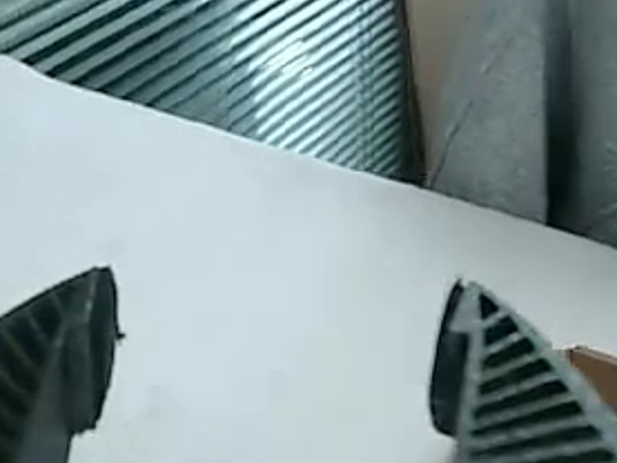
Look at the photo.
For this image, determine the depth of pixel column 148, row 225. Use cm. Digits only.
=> 57.7
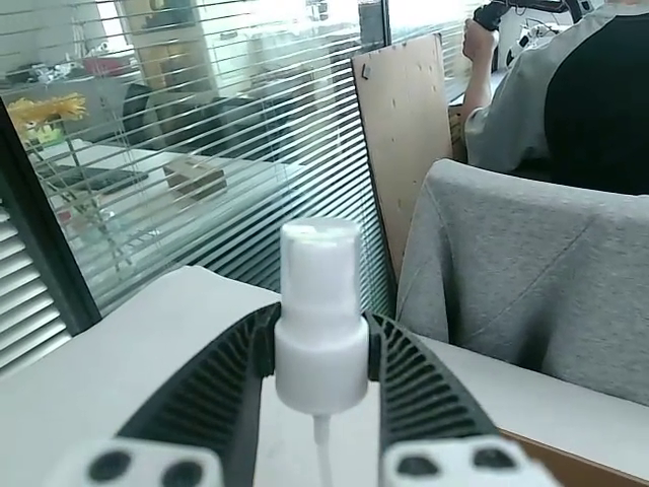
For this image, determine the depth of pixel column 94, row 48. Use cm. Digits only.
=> 63.5
